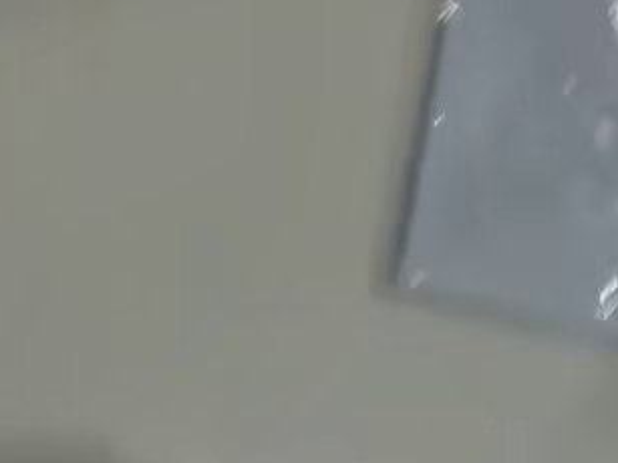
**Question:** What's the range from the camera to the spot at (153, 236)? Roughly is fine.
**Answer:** 41 centimeters from the camera.

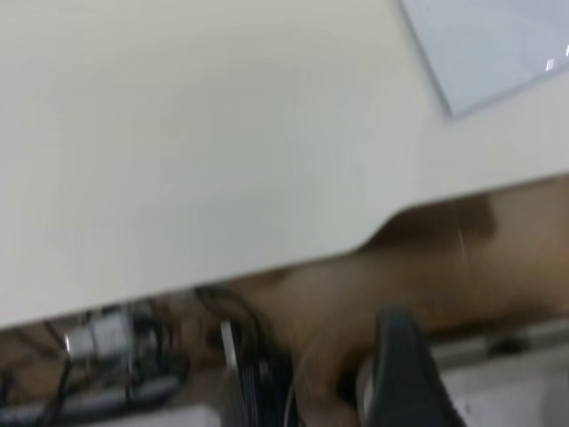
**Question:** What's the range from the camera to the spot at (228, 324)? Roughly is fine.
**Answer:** 129 centimeters from the camera.

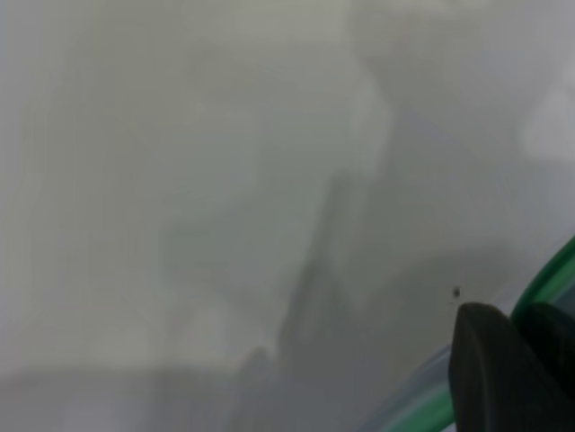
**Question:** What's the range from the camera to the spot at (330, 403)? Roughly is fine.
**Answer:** 24 centimeters from the camera.

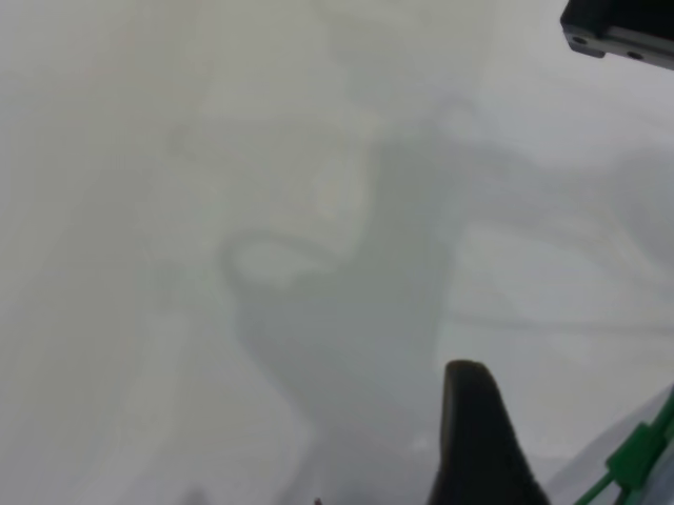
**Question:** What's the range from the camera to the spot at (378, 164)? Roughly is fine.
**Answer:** 42 centimeters from the camera.

